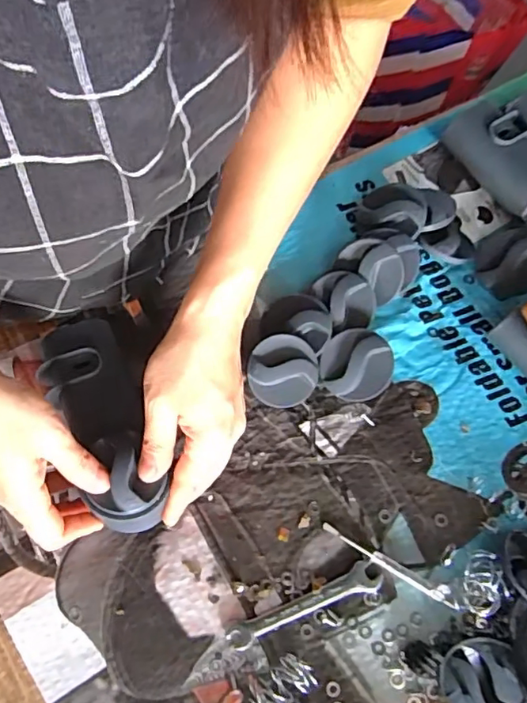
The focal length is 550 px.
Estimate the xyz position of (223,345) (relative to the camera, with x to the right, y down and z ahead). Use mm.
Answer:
(-25, -2, 341)

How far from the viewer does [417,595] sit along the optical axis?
1.306 ft

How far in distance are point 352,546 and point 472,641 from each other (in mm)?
103

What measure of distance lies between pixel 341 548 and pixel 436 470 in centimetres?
10.1

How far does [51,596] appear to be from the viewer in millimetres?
361

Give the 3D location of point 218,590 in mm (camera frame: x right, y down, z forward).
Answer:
(-33, 174, 379)

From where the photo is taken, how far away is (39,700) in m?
0.329

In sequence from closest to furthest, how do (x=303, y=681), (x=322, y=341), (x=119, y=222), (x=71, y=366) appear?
(x=119, y=222)
(x=303, y=681)
(x=71, y=366)
(x=322, y=341)

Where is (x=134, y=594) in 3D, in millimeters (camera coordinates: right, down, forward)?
(-92, 175, 369)

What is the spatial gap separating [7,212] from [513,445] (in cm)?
41.1

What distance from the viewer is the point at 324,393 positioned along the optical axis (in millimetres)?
458

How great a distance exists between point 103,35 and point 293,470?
0.336 metres

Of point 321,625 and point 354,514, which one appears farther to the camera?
point 354,514

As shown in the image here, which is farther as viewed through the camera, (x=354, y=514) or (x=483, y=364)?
(x=483, y=364)

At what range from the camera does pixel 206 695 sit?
34.8cm

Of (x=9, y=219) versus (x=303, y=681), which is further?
(x=303, y=681)

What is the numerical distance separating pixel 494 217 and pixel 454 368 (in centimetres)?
16.2

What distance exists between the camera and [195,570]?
383 millimetres

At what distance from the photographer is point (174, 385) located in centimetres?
32.8

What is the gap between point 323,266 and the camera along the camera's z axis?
1.672ft

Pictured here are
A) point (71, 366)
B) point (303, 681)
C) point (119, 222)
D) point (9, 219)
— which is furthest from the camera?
point (71, 366)

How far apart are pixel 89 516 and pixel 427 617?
25.7 cm

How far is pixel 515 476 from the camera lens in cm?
44.9
